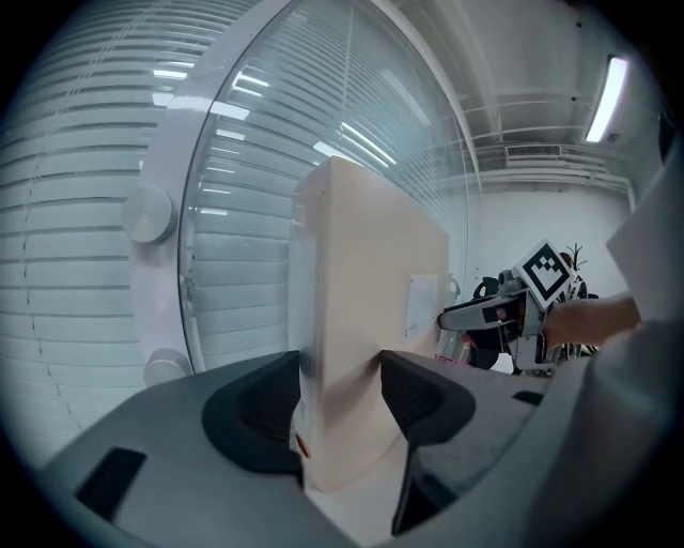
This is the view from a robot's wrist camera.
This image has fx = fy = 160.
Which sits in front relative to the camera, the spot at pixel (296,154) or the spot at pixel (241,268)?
Looks like the spot at pixel (241,268).
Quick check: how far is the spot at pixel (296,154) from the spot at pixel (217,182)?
Close to 8.8 centimeters.
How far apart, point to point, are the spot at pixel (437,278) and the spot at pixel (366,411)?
About 13.5 centimeters, straight-line.
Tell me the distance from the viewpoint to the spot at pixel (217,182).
It's roughly 10.3 centimeters from the lens.
